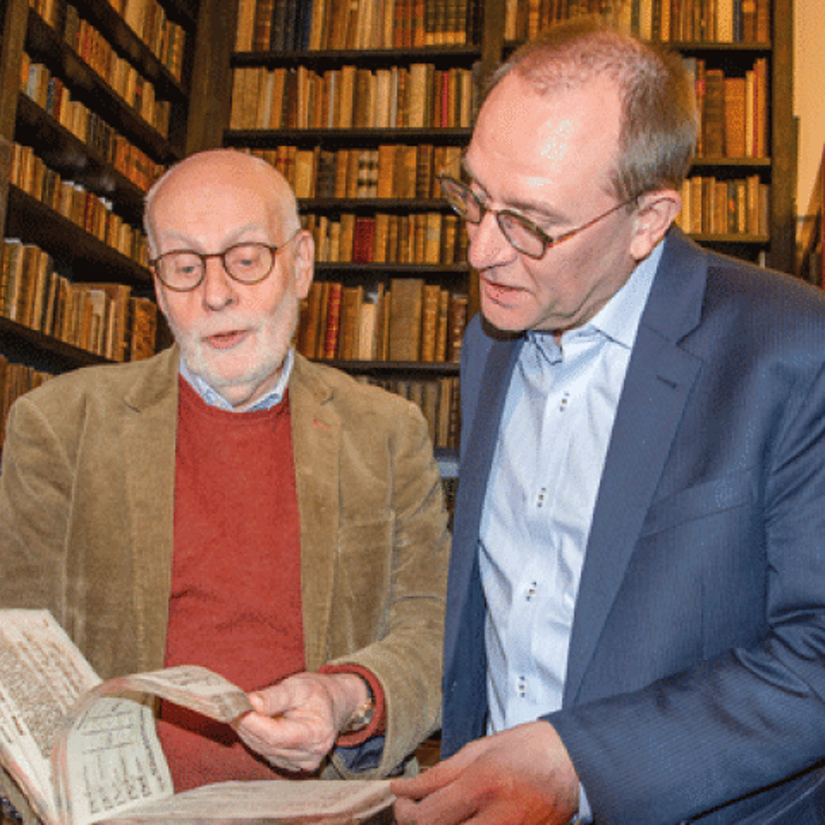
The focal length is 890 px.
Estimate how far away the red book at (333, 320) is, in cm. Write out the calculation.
Edges: (335, 282), (330, 359)
True span ~ 35.8 cm
Apparent span = sqrt((335 - 330)**2 + (359 - 282)**2) = 77 px
Distance = focal length * true span / apparent span = 890 * 35.8 / 77 = 413.8 cm
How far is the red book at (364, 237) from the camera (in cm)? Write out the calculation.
Edges: (364, 217), (362, 264)
True span ~ 22.4 cm
Apparent span = sqrt((364 - 362)**2 + (264 - 217)**2) = 47 px
Distance = focal length * true span / apparent span = 890 * 22.4 / 47 = 424.2 cm
